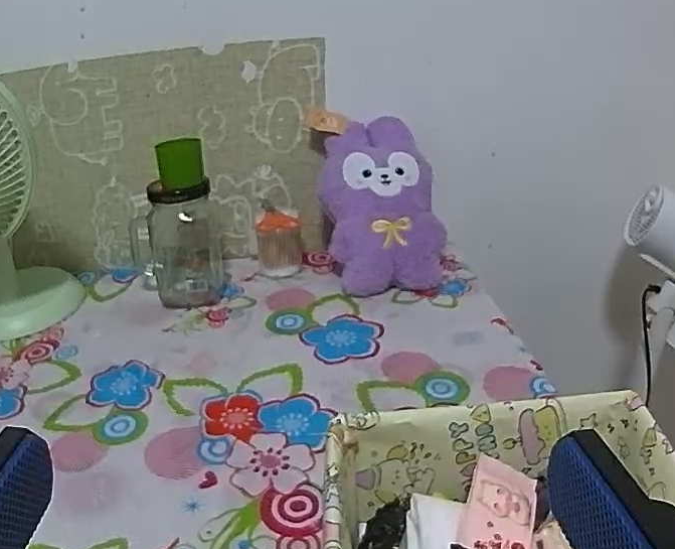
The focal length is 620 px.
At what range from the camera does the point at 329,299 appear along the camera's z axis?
2.316ft

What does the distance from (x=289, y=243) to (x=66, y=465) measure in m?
0.389

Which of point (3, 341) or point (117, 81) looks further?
point (117, 81)

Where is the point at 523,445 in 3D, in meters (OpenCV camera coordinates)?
(0.115, 0.105, 0.359)

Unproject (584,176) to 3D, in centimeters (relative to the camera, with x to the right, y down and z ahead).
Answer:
(36.3, -14.0, 85.0)

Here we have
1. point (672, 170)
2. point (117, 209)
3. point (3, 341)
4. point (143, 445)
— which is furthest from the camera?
point (672, 170)

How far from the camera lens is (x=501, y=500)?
308 mm

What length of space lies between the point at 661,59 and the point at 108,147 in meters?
0.794

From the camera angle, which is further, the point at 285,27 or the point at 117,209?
the point at 117,209

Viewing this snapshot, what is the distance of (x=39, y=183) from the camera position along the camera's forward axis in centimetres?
75.6

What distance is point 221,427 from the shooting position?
500mm

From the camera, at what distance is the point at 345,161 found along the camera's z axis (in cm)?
72.8

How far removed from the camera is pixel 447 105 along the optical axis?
0.785 meters

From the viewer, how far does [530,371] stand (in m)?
0.555

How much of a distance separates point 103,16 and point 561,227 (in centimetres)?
69.7

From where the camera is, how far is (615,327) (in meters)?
0.965

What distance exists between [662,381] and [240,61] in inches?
36.03
